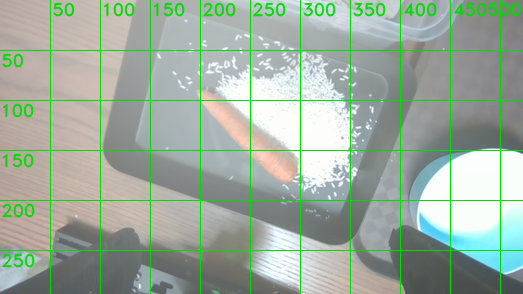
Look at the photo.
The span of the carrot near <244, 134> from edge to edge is 1.1 inches.
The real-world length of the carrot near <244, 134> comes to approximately 5.3 inches.
